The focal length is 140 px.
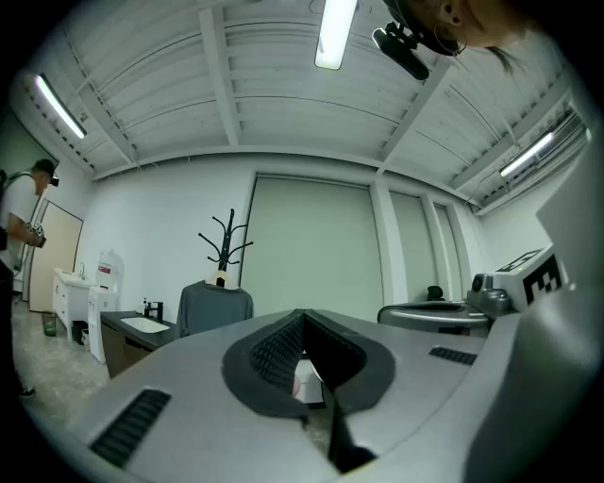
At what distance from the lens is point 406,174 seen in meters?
1.73

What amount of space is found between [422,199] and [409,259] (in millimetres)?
1185

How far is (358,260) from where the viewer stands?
1.55m

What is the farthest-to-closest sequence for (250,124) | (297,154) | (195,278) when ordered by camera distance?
(297,154)
(250,124)
(195,278)

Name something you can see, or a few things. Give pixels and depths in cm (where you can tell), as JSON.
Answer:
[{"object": "coat rack", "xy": [227, 241], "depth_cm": 97.7}, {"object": "long ceiling lamp", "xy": [331, 33]}]

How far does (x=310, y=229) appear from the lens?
1.59m

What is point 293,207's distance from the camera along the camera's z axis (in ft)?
5.44

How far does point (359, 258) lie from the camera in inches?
61.67

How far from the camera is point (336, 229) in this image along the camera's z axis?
164.0cm

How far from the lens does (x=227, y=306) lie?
785mm

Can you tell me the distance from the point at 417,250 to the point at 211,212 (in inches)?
103.52

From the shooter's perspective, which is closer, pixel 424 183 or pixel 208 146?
pixel 208 146

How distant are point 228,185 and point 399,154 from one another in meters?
2.31

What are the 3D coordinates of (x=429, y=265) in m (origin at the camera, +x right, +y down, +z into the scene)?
(1.838, 0.373, 1.634)

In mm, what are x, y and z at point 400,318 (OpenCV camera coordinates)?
(95, 76, 111)

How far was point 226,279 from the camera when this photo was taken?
0.86 metres

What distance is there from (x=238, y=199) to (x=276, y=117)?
1027 mm
